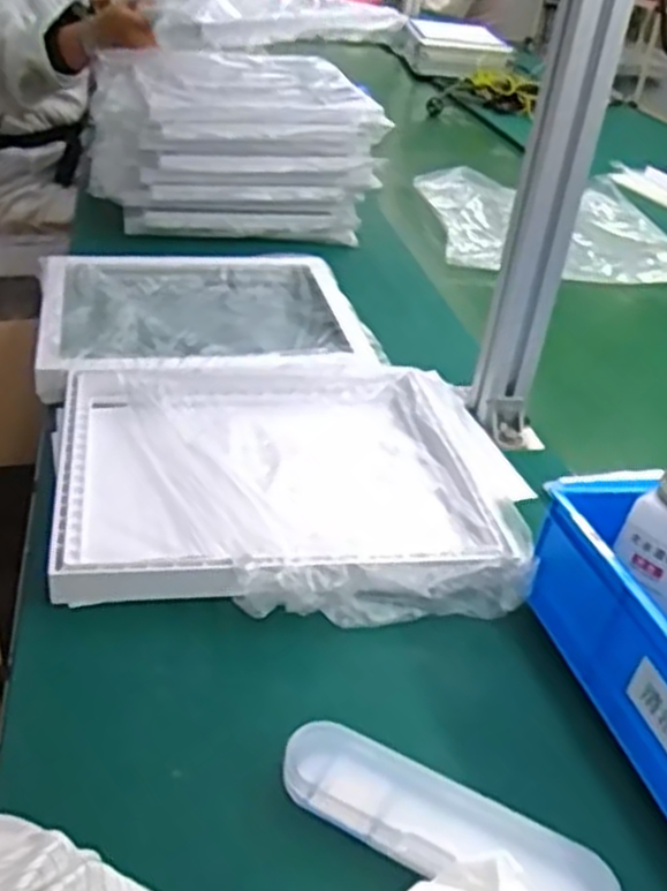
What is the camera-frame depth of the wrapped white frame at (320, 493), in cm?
72.9
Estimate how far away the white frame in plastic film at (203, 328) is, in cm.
95.9
